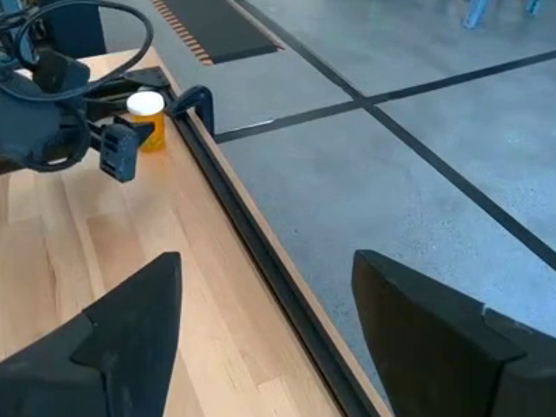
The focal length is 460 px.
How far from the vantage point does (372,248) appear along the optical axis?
5.100 ft

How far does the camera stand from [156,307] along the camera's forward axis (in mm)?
78

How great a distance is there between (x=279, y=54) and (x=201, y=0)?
94.2 centimetres

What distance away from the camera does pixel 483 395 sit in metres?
0.066

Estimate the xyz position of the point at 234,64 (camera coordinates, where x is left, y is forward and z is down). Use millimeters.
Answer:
(240, 2443, -783)

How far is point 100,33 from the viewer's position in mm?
2226

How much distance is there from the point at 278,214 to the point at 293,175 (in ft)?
0.773

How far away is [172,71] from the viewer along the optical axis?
7.689ft

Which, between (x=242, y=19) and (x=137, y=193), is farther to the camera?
(x=242, y=19)

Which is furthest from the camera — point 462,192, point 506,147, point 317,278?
point 506,147

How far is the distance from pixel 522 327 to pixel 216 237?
1.398 ft

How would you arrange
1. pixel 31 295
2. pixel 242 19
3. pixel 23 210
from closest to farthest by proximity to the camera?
1. pixel 31 295
2. pixel 23 210
3. pixel 242 19

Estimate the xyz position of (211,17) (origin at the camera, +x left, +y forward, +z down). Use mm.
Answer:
(429, 2883, -1233)

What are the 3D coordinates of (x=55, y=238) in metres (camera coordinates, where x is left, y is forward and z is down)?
(0.238, 0.466, 0.032)

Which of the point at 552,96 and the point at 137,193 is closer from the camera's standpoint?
the point at 137,193

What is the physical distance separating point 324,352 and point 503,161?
1.780 m

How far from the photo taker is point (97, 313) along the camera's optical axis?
71 millimetres

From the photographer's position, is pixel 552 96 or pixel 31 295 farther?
pixel 552 96

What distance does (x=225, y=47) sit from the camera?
2575mm

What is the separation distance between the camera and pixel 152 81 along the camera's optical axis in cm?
66.5

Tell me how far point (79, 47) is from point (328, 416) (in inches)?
90.88

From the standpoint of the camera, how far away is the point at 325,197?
67.47 inches

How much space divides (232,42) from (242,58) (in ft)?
0.597
